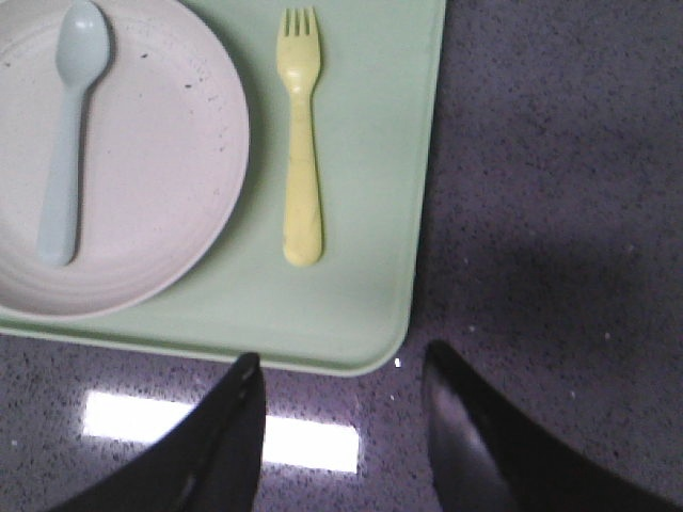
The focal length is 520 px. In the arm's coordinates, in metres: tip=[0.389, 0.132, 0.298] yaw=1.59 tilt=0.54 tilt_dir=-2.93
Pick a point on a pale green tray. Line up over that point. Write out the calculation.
Pale green tray: at (331, 317)
Where the gripper would land: (385, 354)
Gap right in the image ≈ -0.031 m
Gap up in the image ≈ 0.021 m
Image right, in the arm's axes = (cos(yaw), sin(yaw)) = (cos(1.59), sin(1.59)) = (-0.019, 1.000)
Image up, in the arm's axes = (-sin(yaw), cos(yaw)) = (-1.000, -0.019)
Move = gap right × image right + gap up × image up = -0.031 × (-0.019, 1.000) + 0.021 × (-1.000, -0.019) = (-0.020, -0.031) m
Goal = tip + move = (0.389, 0.132) + (-0.020, -0.031) = (0.369, 0.101) m
Length of the move = √((-0.020)² + (-0.031)²) = 0.037 m
Lined up to begin with (within 0.02 m)? 0.037 ≥ 0.02, so no
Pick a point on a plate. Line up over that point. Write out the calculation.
Plate: at (167, 127)
Where the gripper would land: (385, 354)
Gap right in the image ≈ -0.124 m
Gap up in the image ≈ 0.133 m
Image right, in the arm's axes = (cos(yaw), sin(yaw)) = (cos(1.59), sin(1.59)) = (-0.019, 1.000)
Image up, in the arm's axes = (-sin(yaw), cos(yaw)) = (-1.000, -0.019)
Move = gap right × image right + gap up × image up = -0.124 × (-0.019, 1.000) + 0.133 × (-1.000, -0.019) = (-0.131, -0.127) m
Goal = tip + move = (0.389, 0.132) + (-0.131, -0.127) = (0.258, 0.005) m
Length of the move = √((-0.131)² + (-0.127)²) = 0.182 m
Lined up to begin with (within 0.02 m)? 0.182 ≥ 0.02, so no
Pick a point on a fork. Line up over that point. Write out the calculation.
Fork: at (297, 37)
Where the gripper would land: (385, 354)
Gap right in the image ≈ -0.045 m
Gap up in the image ≈ 0.184 m
Image right, in the arm's axes = (cos(yaw), sin(yaw)) = (cos(1.59), sin(1.59)) = (-0.019, 1.000)
Image up, in the arm's axes = (-sin(yaw), cos(yaw)) = (-1.000, -0.019)
Move = gap right × image right + gap up × image up = -0.045 × (-0.019, 1.000) + 0.184 × (-1.000, -0.019) = (-0.183, -0.048) m
Goal = tip + move = (0.389, 0.132) + (-0.183, -0.048) = (0.206, 0.084) m
Length of the move = √((-0.183)² + (-0.048)²) = 0.189 m
Lined up to begin with (within 0.02 m)? 0.189 ≥ 0.02, so no
